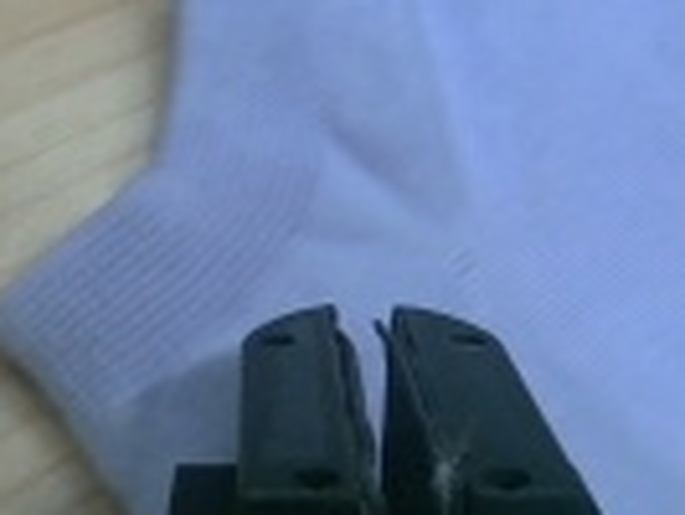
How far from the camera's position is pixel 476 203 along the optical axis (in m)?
0.133

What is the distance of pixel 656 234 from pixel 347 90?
44mm

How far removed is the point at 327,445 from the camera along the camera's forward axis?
3.00 inches

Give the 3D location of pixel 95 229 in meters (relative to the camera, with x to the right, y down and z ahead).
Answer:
(-0.024, -0.003, 0.107)

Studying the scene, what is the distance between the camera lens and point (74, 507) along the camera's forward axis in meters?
0.102

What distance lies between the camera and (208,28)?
127mm

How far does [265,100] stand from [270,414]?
48 mm

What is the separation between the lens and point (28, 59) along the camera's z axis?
133 millimetres

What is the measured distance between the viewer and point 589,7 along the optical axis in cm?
16.0

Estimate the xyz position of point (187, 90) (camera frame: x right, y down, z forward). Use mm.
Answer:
(-17, -17, 119)

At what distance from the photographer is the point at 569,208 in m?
0.139

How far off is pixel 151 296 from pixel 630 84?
0.080 meters

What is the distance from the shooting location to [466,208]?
5.16 inches

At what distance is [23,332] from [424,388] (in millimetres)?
43

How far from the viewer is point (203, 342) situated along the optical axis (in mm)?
101

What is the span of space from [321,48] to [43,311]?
4.5 centimetres

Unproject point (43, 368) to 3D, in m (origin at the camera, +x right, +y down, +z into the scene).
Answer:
(-0.028, 0.010, 0.103)

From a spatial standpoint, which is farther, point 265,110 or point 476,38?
point 476,38

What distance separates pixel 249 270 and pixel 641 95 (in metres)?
0.071
